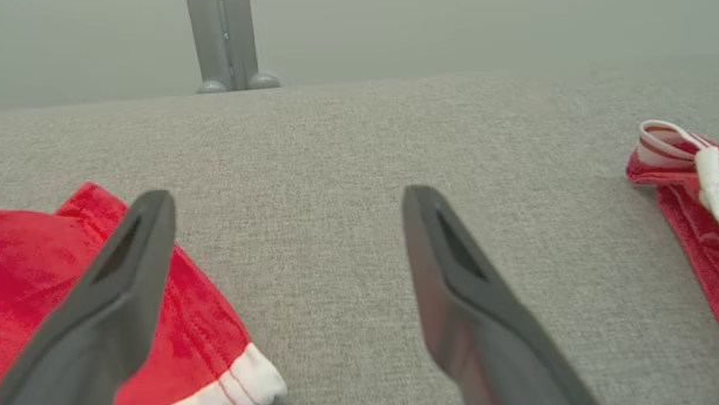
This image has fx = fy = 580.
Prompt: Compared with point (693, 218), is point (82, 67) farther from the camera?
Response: Yes

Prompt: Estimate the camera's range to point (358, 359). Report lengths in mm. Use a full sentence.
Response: The estimated depth of point (358, 359) from the camera is 213 millimeters.

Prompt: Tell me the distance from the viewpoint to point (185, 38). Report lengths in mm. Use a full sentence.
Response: The camera is separated from point (185, 38) by 678 millimeters.

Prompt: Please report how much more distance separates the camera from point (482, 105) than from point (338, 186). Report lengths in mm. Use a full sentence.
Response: From the viewpoint, point (482, 105) is farther than point (338, 186) by approximately 81 millimeters.

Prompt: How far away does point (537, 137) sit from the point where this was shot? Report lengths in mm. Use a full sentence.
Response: The depth of point (537, 137) is 337 millimeters.

